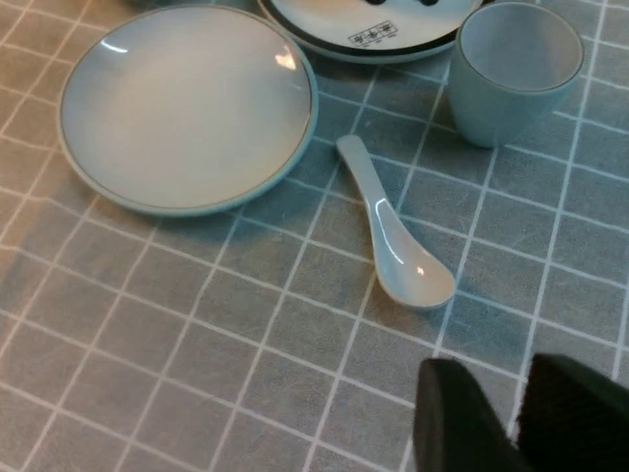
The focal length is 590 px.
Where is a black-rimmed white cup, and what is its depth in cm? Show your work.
Pixel: (517, 53)
Endpoints: (462, 25), (548, 112)
Size in the image = sqrt((548 - 462)**2 + (112 - 25)**2) = 122 px
True size ~ 7.4 cm
Depth = focal length * true size / size in the image = 590 * 7.4 / 122 = 35.8 cm
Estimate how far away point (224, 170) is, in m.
0.41
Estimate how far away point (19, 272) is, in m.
0.39
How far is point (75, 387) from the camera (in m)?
0.35
